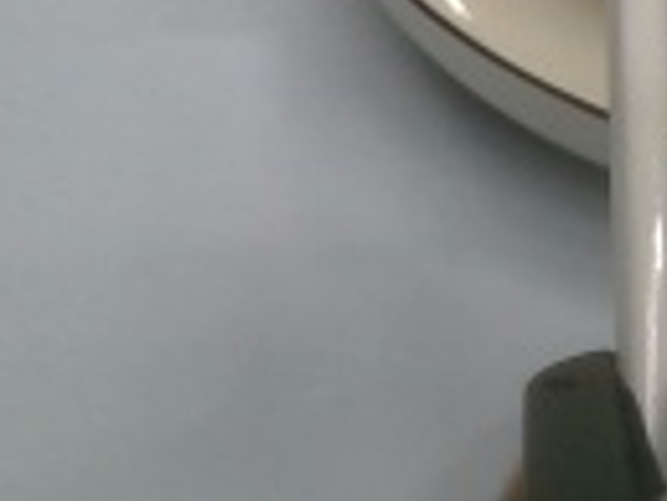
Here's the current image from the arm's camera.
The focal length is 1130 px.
larger camera distance the white chopstick @ <638, 147> or pixel <2, 307>:
pixel <2, 307>
closest to lens, pixel <664, 260> or pixel <317, 229>:
pixel <664, 260>
depth of pixel <385, 178>:
21.3 cm
distance from camera to pixel <126, 136>:
21.6 cm
viewer distance to pixel <261, 369>:
18.2 cm
range to pixel <478, 358>:
18.5 cm
